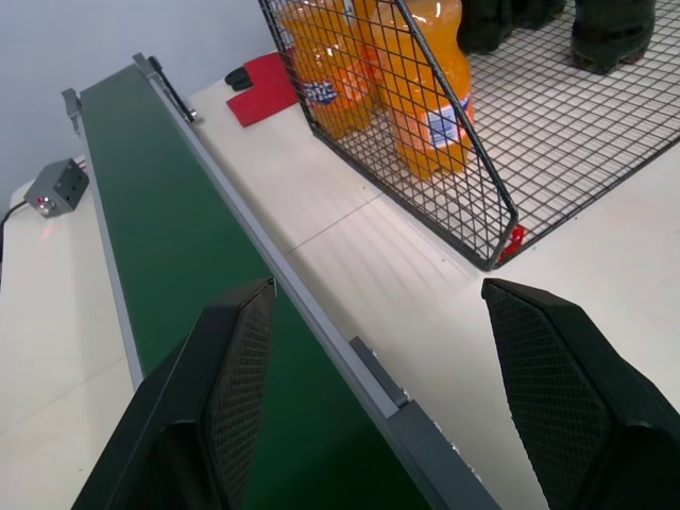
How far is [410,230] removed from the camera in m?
0.308

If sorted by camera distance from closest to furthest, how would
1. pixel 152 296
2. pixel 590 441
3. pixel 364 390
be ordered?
pixel 590 441 < pixel 364 390 < pixel 152 296

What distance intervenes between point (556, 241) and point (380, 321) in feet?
0.399

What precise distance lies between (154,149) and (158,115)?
69 millimetres

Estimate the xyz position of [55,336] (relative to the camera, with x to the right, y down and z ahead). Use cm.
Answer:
(-24.2, 6.6, 35.4)

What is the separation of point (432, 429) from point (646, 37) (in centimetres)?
37.5

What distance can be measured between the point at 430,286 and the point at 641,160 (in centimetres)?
17.3

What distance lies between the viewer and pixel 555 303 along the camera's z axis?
8.1 centimetres

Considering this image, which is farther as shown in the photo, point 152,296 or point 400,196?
point 400,196

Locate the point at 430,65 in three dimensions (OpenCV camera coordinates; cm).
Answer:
(4.1, -8.8, 19.1)

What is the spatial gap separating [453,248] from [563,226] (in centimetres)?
7.1

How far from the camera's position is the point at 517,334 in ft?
0.288

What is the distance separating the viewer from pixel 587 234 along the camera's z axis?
0.262 metres

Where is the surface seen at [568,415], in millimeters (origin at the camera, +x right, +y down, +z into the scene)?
(37, 26, 68)

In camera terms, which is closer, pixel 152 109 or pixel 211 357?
pixel 211 357

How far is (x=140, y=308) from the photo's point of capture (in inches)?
8.84

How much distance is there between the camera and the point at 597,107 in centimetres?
33.5

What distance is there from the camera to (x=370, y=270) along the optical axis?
295mm

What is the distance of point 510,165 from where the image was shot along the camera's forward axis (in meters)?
0.320

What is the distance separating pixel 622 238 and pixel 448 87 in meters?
0.151

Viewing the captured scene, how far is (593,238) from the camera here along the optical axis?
0.258 meters

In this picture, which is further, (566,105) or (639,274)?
(566,105)

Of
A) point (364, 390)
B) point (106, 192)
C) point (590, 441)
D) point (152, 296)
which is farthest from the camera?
point (106, 192)
